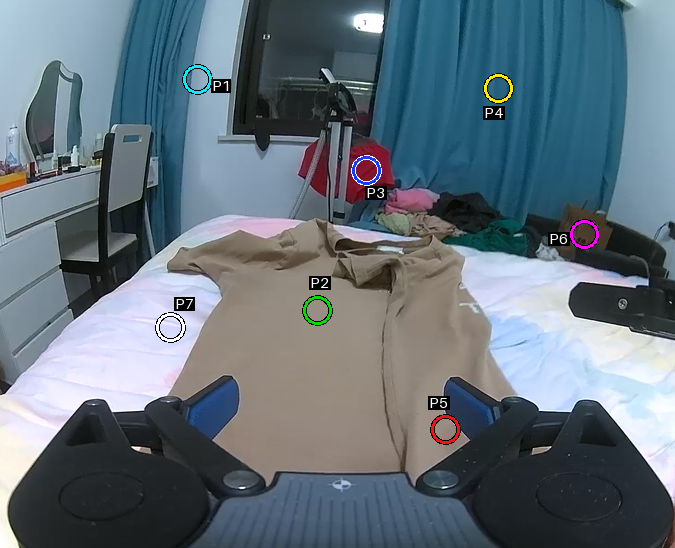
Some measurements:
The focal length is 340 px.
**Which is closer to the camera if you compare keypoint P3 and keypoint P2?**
Keypoint P2.

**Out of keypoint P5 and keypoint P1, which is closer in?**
Keypoint P5.

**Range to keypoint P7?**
0.36 meters.

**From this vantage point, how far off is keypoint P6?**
1.57 meters.

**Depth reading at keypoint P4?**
1.55 meters.

